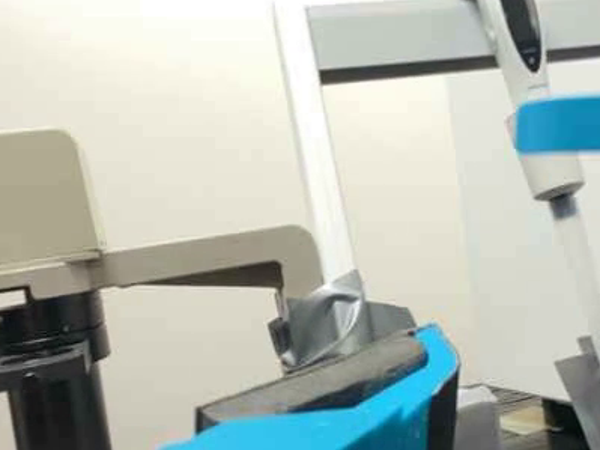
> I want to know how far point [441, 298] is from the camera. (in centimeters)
112.7 centimeters.
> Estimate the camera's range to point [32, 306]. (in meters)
0.340 meters.
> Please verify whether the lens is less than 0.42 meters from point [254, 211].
No.
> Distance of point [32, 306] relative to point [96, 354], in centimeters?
4.1 centimeters.
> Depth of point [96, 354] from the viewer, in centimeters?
35.6 centimeters.
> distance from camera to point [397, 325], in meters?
0.329 meters.
